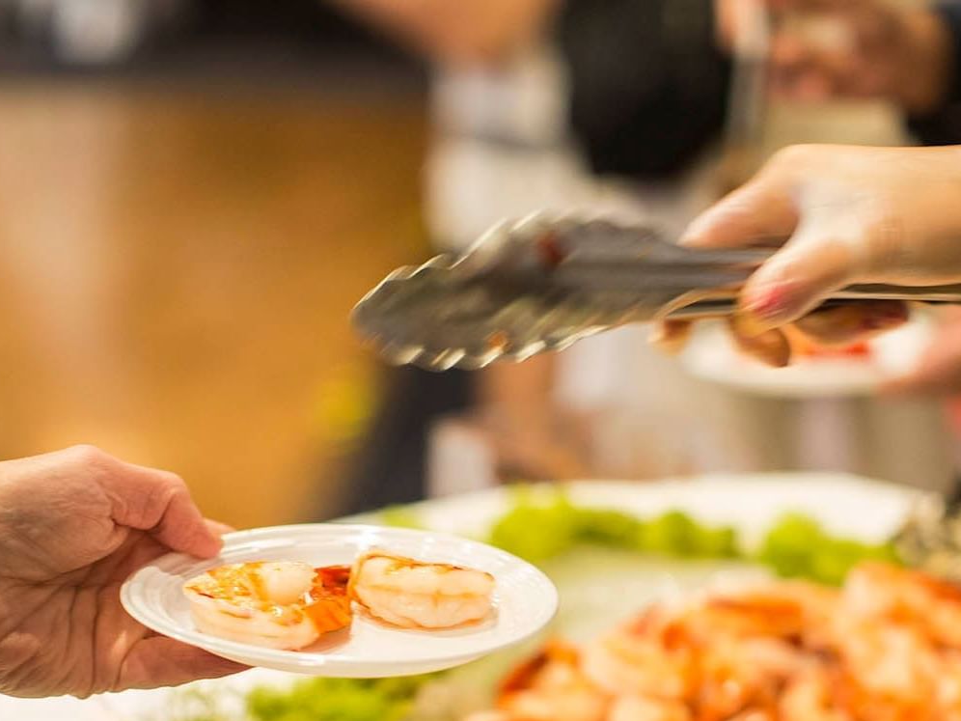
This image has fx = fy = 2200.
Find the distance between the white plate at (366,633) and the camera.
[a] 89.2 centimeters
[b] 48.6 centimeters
[a]
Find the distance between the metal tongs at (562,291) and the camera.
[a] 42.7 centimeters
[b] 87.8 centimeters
[b]
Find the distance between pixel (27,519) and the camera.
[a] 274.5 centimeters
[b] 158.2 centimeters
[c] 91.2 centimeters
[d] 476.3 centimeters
[c]
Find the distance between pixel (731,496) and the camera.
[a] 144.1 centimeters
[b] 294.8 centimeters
[a]
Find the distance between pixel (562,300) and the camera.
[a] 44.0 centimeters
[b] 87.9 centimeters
[b]
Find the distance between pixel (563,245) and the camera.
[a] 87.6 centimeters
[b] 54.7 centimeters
[a]
